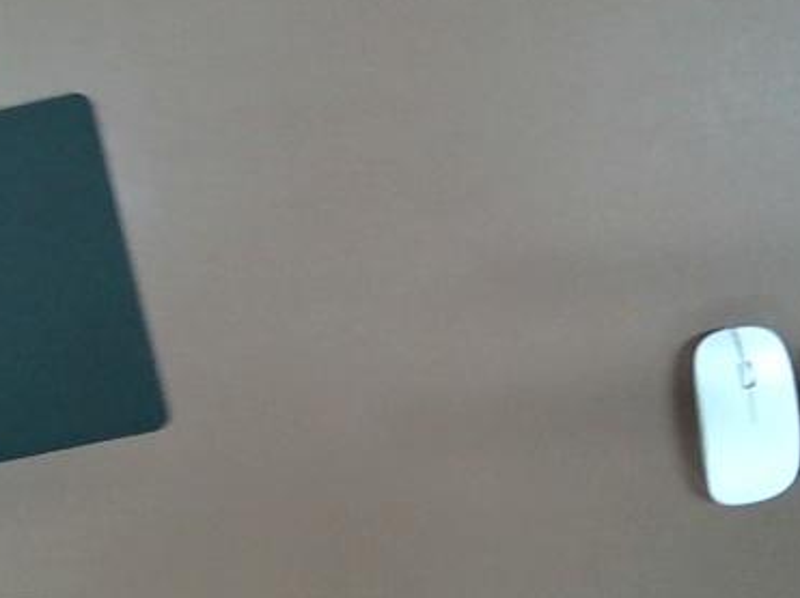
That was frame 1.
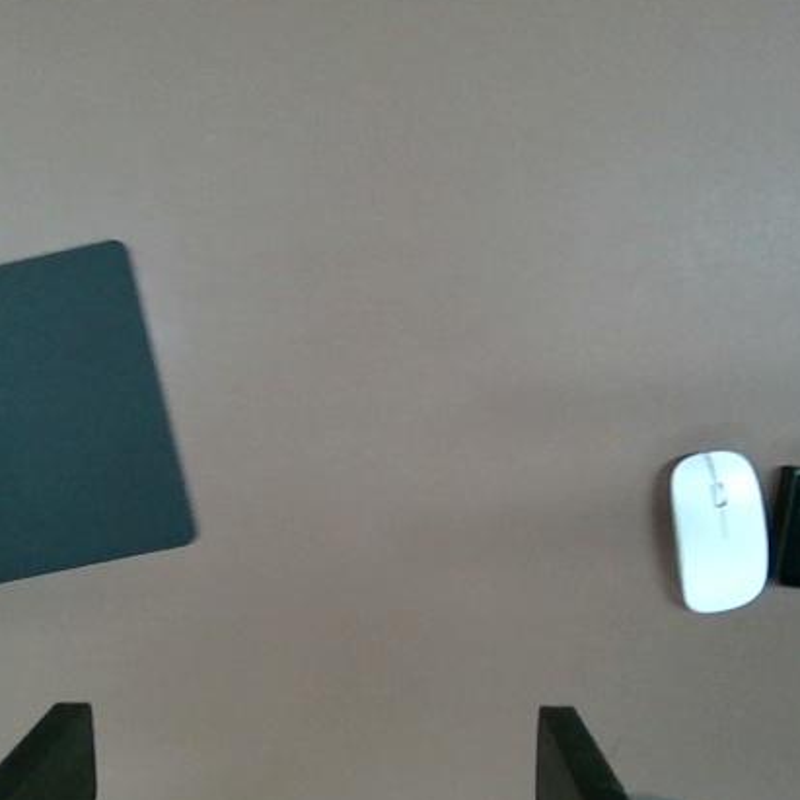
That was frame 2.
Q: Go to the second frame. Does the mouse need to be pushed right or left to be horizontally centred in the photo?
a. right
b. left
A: b
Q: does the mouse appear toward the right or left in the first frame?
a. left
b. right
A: b
